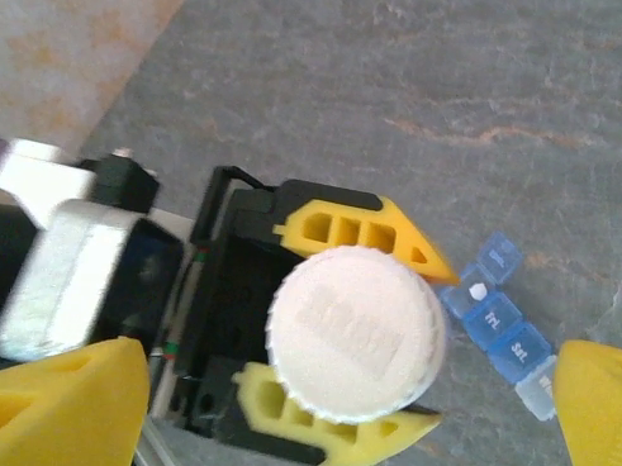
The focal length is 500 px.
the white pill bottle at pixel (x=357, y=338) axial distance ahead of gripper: 1.9 cm
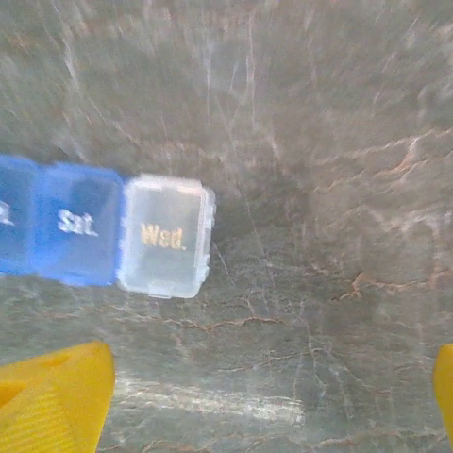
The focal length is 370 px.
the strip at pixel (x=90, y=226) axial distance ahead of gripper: 4.2 cm
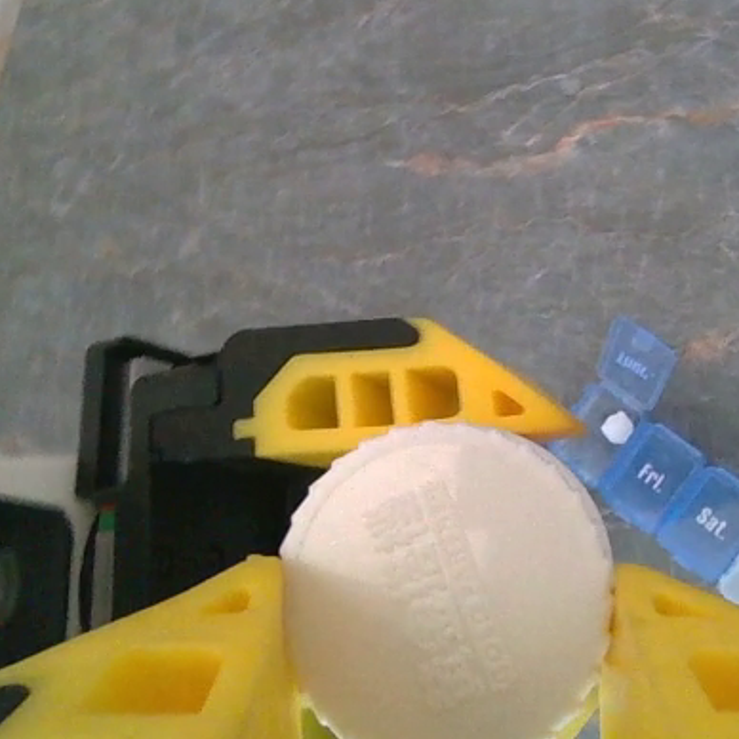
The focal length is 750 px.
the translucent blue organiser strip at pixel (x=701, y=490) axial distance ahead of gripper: 16.4 cm
